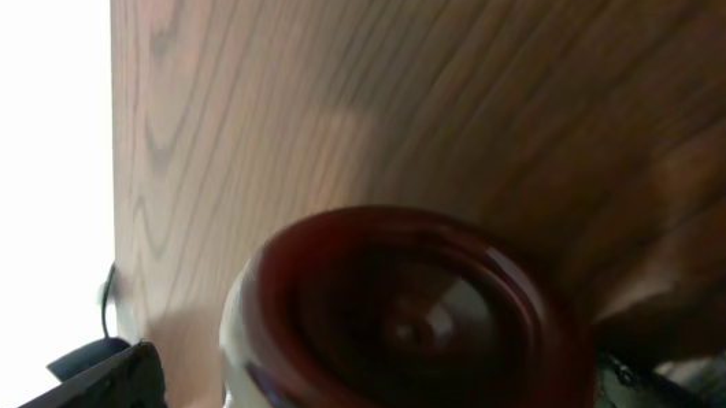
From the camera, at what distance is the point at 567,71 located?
84 millimetres

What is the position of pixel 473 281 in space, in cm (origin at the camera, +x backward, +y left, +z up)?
(-9.4, -2.4, -1.7)

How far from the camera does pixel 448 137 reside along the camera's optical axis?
107 mm

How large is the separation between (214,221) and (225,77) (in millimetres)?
81

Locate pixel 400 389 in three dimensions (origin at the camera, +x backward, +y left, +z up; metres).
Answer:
(-0.080, -0.007, -0.034)

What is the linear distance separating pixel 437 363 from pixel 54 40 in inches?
12.48

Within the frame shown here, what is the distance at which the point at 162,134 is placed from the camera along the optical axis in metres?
0.269

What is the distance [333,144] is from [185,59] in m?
0.118

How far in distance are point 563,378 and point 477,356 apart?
0.054ft

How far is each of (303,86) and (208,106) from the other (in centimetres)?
8.2

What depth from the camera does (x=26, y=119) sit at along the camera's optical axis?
31.7 cm

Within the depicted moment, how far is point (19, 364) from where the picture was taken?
1.861 ft

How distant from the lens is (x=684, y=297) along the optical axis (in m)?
0.078

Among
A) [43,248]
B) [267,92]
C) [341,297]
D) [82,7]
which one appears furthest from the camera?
[43,248]

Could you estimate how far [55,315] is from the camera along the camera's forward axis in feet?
1.718

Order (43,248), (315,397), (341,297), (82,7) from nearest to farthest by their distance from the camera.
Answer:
1. (315,397)
2. (341,297)
3. (82,7)
4. (43,248)

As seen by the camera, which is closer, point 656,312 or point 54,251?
point 656,312

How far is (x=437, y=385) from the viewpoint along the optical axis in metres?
0.083

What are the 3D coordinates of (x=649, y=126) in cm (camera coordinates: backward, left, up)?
(-7.6, -5.0, 1.3)

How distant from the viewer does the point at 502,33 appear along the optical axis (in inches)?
3.57

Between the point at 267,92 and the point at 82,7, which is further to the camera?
the point at 82,7

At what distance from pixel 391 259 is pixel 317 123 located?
6.4 cm

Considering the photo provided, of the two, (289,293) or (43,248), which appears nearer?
(289,293)
